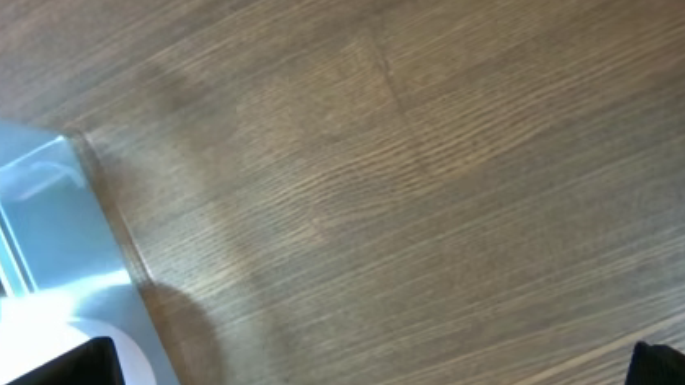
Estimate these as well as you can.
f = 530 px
Estimate how far from the lens pixel (229,110) is.
1) 56 centimetres
2) 33 centimetres
-> 2
Which is closest to the camera between pixel (447,212) and pixel (77,72)?
1) pixel (77,72)
2) pixel (447,212)
-> 2
Please verify whether the lens is less than 20 centimetres from pixel (556,4).
1) No
2) Yes
-> 1
How far is pixel (457,173) from where the picture was taken?
1) 19 centimetres
2) 7 centimetres
3) 30 centimetres
4) 12 centimetres
-> 3
How far into the scene is pixel (659,256), counting from the camera?
1) 19 centimetres
2) 27 centimetres
3) 56 centimetres
4) 39 centimetres
-> 2
Give me the direct distance from pixel (447,212) to pixel (229,110).
1) 15 centimetres
2) 27 centimetres
-> 1
